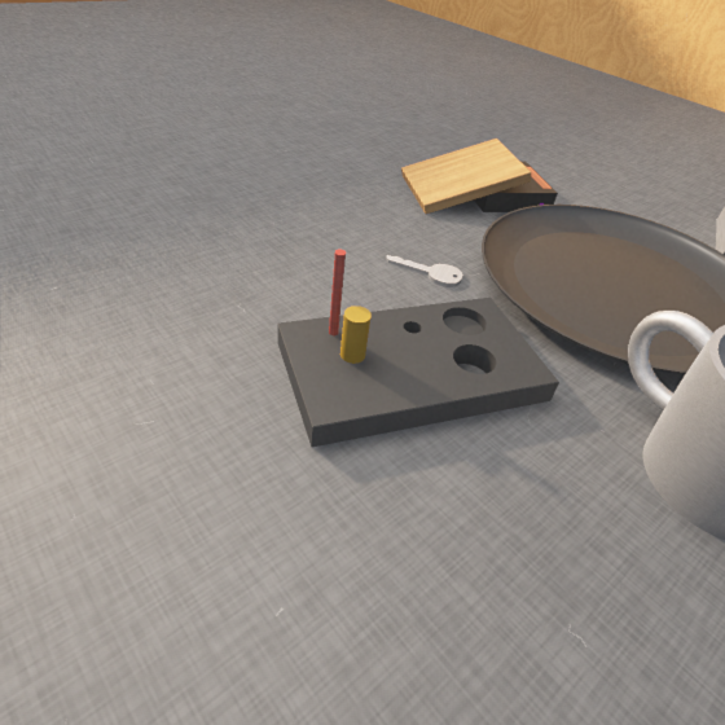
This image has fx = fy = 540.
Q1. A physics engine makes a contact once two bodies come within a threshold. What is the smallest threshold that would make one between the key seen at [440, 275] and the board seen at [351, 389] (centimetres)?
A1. 3.3

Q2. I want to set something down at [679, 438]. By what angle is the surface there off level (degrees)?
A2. 87

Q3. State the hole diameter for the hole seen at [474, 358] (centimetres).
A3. 2.4

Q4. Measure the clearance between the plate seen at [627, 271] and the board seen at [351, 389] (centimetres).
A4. 1.2

